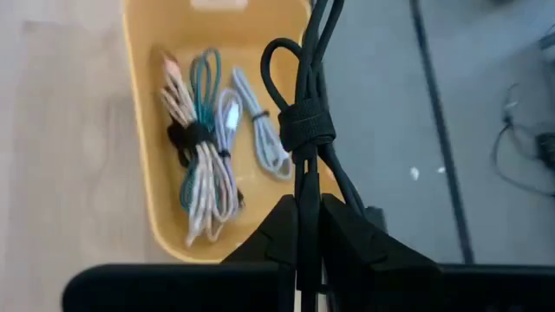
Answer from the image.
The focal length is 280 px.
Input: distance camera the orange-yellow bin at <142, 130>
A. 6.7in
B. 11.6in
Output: A
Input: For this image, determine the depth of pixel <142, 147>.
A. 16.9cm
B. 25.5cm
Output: A
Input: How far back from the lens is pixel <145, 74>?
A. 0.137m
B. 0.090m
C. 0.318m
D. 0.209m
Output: D
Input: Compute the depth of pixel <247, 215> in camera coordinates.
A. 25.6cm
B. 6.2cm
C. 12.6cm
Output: A
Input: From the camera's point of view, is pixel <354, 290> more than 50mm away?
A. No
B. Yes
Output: B
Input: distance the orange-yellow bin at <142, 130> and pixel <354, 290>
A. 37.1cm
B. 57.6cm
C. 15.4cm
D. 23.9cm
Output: C
